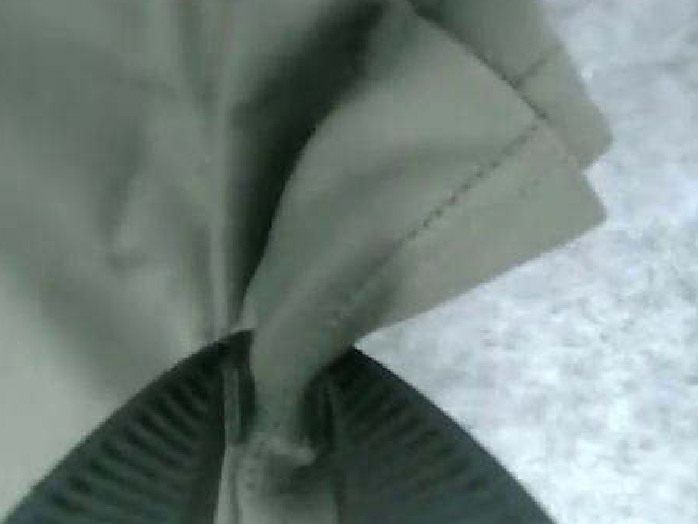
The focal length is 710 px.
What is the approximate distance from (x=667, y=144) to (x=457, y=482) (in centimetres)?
6.5

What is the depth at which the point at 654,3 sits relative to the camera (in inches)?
4.15

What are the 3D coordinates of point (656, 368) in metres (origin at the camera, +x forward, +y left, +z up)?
(0.149, -0.061, -0.021)

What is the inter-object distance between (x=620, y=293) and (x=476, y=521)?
0.203ft

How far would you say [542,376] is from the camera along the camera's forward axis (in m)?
0.149

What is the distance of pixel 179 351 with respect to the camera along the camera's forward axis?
15.1 centimetres

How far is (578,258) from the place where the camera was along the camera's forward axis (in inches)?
5.19

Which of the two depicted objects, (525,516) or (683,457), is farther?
(683,457)

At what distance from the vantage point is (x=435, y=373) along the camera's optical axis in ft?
0.481

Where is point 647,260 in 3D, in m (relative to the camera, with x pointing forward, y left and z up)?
(0.133, -0.054, 0.000)

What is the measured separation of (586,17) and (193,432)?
8.6 cm

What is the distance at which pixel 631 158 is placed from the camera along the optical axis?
4.75 inches

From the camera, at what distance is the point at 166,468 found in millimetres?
102

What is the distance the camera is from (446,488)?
9.9 centimetres

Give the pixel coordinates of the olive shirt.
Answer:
(53, 133)

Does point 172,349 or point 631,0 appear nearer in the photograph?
point 631,0
